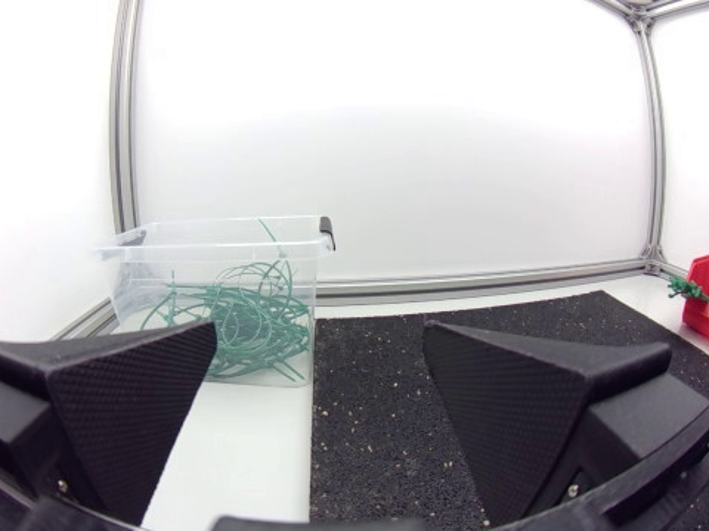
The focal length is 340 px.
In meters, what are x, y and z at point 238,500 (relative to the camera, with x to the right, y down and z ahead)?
(-0.084, 0.189, 0.205)

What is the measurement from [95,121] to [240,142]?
0.932 ft

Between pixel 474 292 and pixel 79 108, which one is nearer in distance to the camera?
pixel 79 108

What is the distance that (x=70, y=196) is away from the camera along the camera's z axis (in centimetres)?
38.2

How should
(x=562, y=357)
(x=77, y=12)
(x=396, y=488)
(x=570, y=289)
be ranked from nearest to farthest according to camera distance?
(x=562, y=357)
(x=396, y=488)
(x=77, y=12)
(x=570, y=289)

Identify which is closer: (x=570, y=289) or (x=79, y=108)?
(x=79, y=108)

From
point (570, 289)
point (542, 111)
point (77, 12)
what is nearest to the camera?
point (77, 12)

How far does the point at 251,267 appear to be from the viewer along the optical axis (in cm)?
30.5

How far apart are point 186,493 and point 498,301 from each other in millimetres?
588

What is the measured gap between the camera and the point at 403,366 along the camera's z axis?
0.394m

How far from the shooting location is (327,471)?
237 mm

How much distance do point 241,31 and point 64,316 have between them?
1.941 ft

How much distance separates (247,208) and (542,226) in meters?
0.627

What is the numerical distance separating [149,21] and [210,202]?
424 mm

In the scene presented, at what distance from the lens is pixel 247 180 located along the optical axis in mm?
575

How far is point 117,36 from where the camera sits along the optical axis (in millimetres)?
412

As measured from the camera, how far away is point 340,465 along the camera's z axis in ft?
0.802

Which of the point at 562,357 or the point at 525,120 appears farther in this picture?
the point at 525,120

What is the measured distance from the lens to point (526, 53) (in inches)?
21.84

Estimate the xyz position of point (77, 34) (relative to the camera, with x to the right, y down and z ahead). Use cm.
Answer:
(-44.5, -37.6, 30.4)

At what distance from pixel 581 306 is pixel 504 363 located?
0.603 meters

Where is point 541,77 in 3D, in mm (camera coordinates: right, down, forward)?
(428, -400, 573)

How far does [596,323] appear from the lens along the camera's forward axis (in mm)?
452
